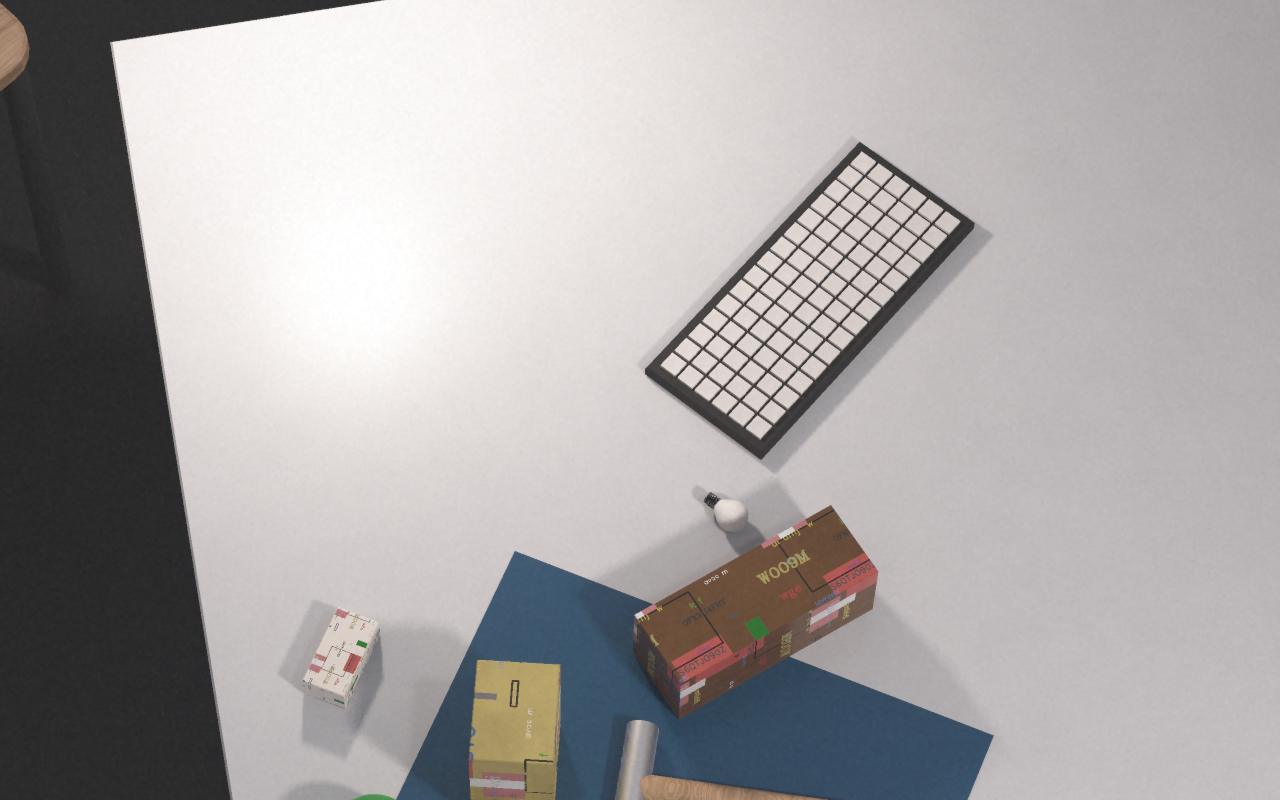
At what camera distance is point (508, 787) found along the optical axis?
336.8cm

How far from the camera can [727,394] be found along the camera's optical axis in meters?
3.598

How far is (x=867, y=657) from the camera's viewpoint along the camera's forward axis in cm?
350.4

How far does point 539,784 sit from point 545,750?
46 mm

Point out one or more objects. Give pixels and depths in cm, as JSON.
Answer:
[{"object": "bulb", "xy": [728, 512], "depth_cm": 353.5}]

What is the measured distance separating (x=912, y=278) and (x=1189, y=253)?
251 mm

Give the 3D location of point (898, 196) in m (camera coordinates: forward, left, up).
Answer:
(3.692, -0.229, 0.181)

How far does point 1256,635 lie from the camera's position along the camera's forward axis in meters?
3.519

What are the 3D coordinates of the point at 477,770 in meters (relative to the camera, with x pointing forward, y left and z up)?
(3.340, 0.130, -0.297)

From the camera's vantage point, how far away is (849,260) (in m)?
3.665

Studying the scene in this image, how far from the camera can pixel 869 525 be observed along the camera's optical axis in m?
3.561

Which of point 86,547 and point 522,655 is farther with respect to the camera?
point 86,547

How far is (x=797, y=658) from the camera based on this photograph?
137.91 inches

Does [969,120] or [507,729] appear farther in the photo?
[969,120]

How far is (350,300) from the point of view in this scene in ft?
11.990

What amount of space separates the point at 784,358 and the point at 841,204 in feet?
0.535

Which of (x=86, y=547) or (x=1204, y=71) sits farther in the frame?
(x=86, y=547)

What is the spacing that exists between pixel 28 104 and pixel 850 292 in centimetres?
92.2
